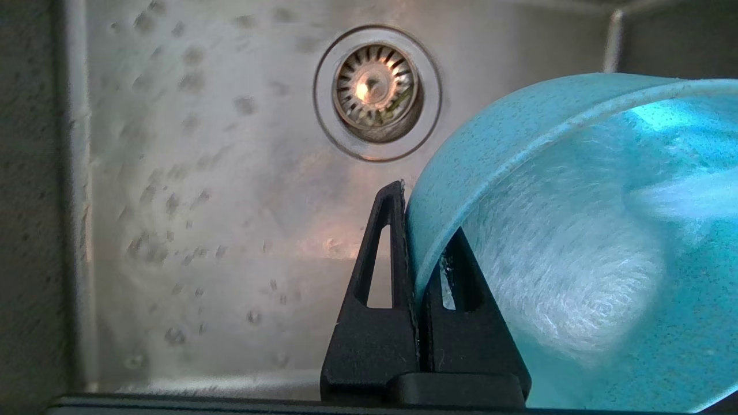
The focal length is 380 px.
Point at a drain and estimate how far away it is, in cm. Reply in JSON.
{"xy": [377, 88], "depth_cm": 32.9}
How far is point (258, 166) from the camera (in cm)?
31.4
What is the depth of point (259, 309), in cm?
32.8
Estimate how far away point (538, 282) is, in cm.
17.5
